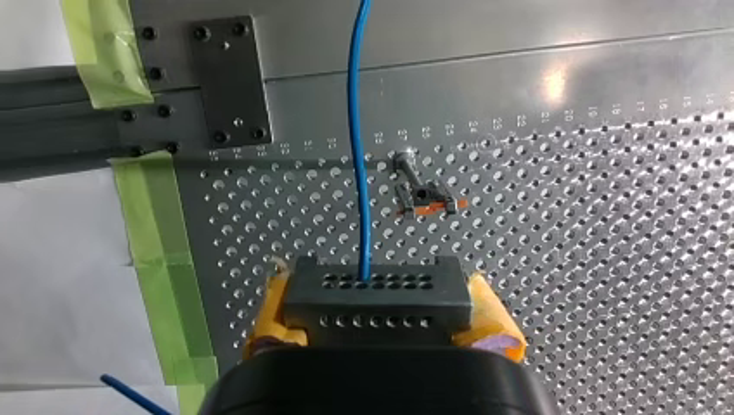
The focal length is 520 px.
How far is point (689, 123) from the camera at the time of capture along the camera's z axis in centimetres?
44.5

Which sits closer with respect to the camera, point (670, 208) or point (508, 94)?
point (508, 94)

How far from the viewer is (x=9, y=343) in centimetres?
48.3

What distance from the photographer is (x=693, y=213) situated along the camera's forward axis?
46.6 cm

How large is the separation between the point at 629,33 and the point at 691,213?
0.169 meters

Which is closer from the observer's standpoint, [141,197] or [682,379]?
[141,197]

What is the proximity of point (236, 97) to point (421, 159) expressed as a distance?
0.161 meters

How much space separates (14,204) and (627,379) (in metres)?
0.581

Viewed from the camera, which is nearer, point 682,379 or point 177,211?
point 177,211

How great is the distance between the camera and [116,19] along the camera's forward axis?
406mm

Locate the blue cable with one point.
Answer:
(355, 130)

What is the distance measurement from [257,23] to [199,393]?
1.107 ft

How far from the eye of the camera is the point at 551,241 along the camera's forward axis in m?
0.468

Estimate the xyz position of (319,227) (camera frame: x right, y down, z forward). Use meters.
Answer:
(-0.044, 0.005, 0.457)

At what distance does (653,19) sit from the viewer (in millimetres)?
421

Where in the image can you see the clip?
(421, 197)

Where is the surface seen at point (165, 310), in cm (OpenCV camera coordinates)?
(-18.4, 8.0, 47.2)

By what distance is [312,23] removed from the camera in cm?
41.3

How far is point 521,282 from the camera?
0.480m
